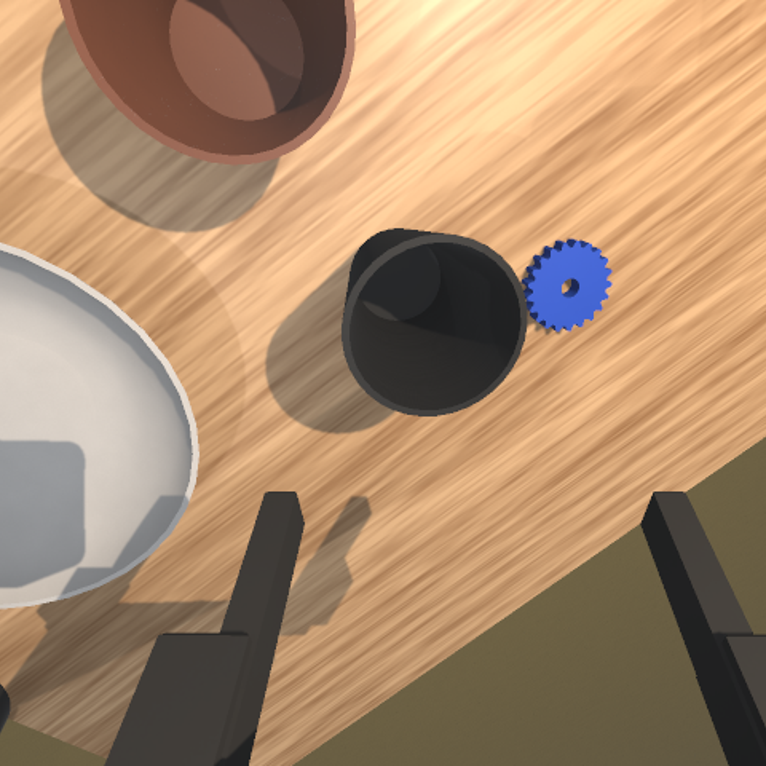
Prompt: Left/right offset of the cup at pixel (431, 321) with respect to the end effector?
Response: Left by 0.011 m

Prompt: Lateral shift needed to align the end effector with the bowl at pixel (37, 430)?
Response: Left by 0.219 m

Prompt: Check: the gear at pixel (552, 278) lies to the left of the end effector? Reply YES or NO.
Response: NO

